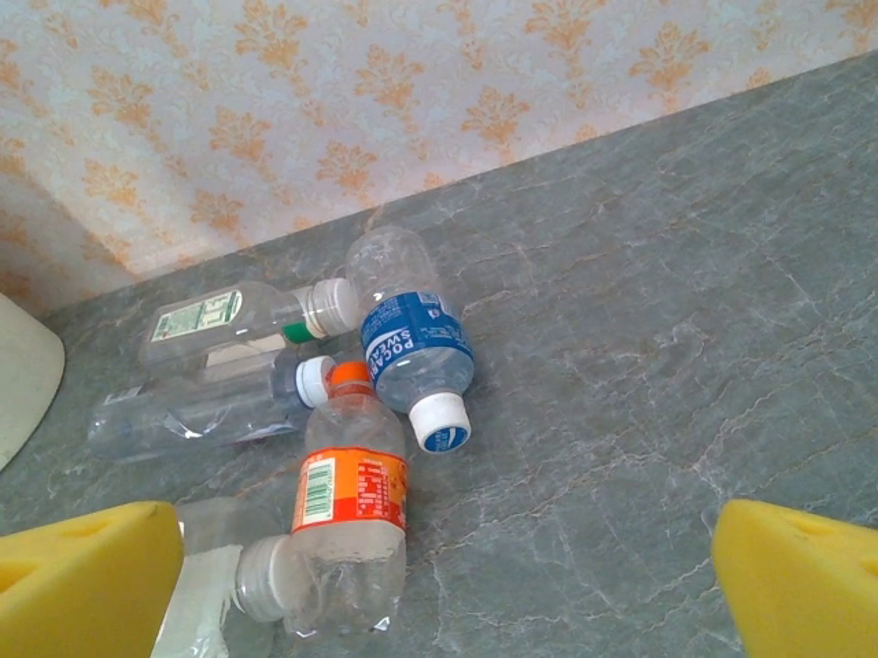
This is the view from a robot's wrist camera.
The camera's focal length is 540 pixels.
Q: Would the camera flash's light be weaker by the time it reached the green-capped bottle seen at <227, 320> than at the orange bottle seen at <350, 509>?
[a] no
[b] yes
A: b
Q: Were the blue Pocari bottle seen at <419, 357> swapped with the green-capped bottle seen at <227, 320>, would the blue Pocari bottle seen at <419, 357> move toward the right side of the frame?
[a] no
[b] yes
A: a
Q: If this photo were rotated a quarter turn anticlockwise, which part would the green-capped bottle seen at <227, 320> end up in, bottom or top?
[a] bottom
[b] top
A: a
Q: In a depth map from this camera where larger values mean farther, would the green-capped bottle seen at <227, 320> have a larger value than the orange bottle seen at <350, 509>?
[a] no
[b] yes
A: b
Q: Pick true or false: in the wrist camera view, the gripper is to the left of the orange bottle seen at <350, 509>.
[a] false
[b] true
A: a
